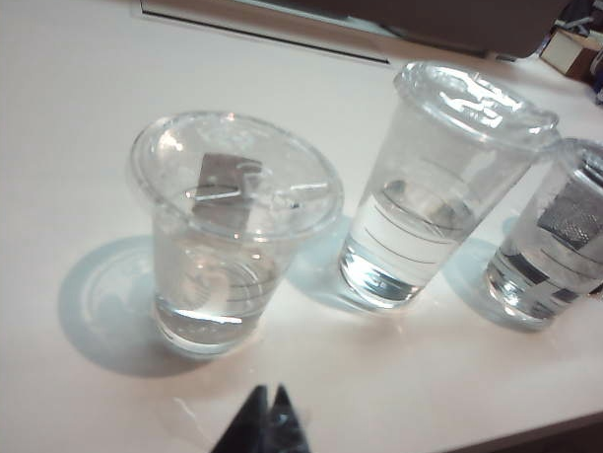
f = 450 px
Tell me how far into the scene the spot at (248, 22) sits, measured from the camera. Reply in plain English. The camera sees the spot at (248, 22) at a depth of 0.671 metres.
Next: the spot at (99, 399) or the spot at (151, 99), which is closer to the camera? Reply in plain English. In the depth comparison of the spot at (99, 399) and the spot at (151, 99), the closer one is the spot at (99, 399).
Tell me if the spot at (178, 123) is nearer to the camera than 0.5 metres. yes
